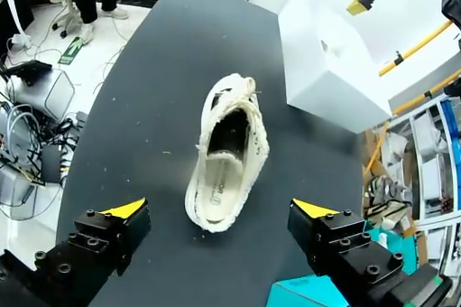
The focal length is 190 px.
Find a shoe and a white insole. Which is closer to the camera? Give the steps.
Shoe: pixel (233, 145), depth: about 26.6 cm
White insole: pixel (223, 177), depth: about 29.4 cm
Comparison: 26.6 < 29.4
Answer: shoe
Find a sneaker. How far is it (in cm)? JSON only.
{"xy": [87, 31], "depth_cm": 107.8}
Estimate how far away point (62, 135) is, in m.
0.763
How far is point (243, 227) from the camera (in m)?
0.296
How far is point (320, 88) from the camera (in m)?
0.343
